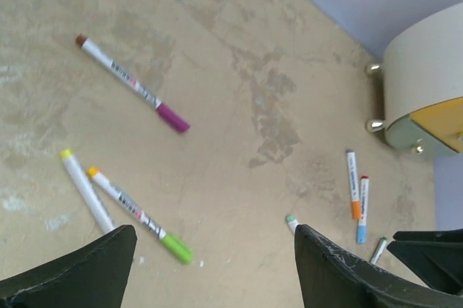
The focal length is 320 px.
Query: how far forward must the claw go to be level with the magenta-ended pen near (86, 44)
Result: 221 millimeters forward.
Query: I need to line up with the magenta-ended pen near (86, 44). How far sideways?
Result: Close to 135 millimeters to the left.
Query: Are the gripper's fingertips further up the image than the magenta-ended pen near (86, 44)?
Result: No.
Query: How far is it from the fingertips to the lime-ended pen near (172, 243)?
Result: Around 196 millimeters to the lime-ended pen near (172, 243).
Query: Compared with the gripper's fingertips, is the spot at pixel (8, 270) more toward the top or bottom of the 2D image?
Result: The spot at pixel (8, 270) is closer to the bottom edge than the gripper's fingertips.
